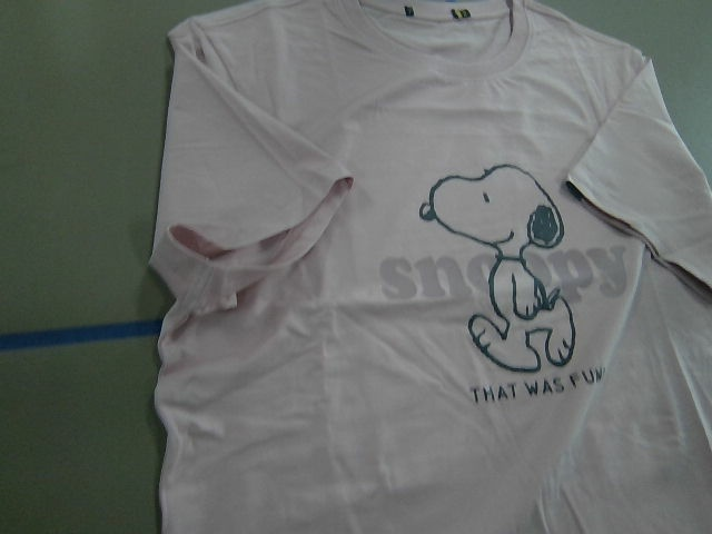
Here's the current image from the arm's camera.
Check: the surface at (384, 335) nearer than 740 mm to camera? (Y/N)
Y
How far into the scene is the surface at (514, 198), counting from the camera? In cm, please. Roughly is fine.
42 cm
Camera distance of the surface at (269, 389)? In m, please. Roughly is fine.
0.32 m
